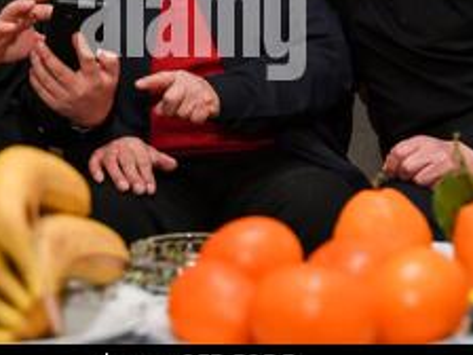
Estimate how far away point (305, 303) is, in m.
0.68
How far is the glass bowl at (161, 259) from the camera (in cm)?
93.4
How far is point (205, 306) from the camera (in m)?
0.73
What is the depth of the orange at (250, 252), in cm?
80.8
